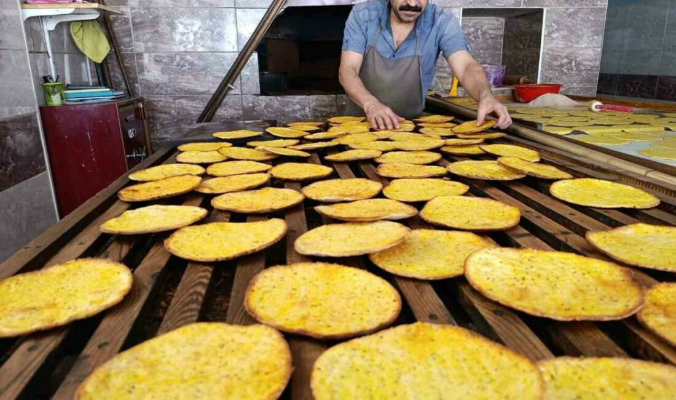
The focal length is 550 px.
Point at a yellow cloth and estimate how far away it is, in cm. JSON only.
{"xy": [90, 39], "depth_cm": 253.4}
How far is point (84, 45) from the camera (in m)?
2.52
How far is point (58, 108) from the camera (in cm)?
214.7
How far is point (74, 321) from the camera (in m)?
0.88
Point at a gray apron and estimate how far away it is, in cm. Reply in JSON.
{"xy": [391, 81], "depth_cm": 213.4}
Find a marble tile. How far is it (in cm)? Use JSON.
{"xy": [184, 29], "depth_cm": 272.7}
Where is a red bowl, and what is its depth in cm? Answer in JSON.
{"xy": [534, 90], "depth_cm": 240.5}
